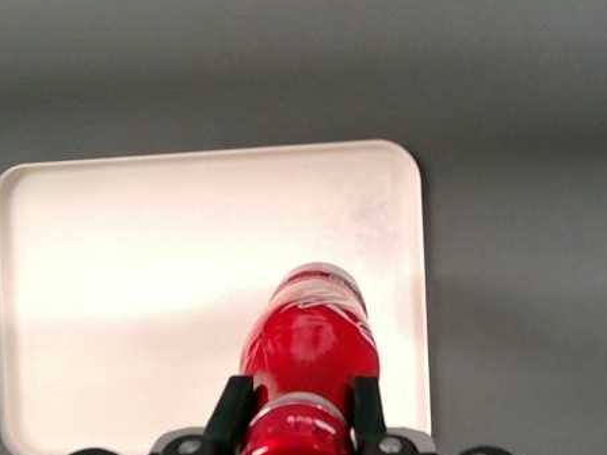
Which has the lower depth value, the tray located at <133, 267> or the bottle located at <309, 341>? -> The bottle.
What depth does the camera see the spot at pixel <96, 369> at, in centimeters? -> Approximately 46.5 cm.
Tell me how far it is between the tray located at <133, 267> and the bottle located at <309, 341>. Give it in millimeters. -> Approximately 332 mm.
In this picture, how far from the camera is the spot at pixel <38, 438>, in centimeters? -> Approximately 47.5 cm.
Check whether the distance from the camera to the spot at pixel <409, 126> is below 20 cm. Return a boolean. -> False
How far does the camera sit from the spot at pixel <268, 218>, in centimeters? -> Approximately 43.9 cm.
